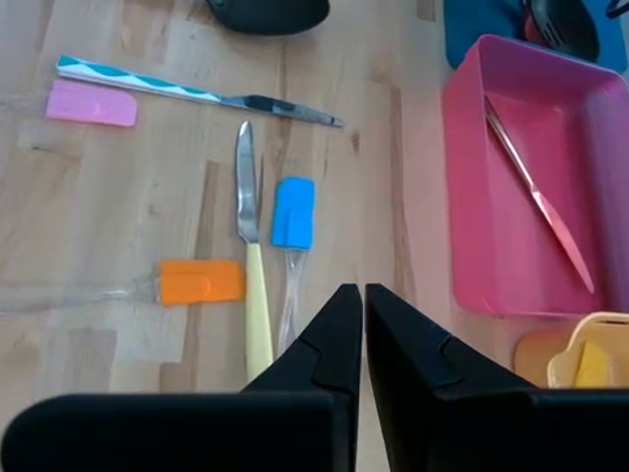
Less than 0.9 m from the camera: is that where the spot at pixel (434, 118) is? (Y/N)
Y.
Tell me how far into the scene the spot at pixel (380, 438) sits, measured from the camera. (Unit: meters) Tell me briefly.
It's 0.323 m away.
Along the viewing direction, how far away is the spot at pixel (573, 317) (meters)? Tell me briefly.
0.326 m, roughly.
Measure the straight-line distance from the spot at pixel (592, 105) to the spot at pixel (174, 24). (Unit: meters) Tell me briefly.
Approximately 0.432 m.
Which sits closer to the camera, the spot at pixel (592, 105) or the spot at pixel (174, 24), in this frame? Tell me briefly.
The spot at pixel (174, 24) is closer to the camera.
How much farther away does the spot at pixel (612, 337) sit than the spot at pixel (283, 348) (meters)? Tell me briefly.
Just about 0.056 m.
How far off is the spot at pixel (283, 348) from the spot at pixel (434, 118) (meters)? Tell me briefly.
approx 0.266 m
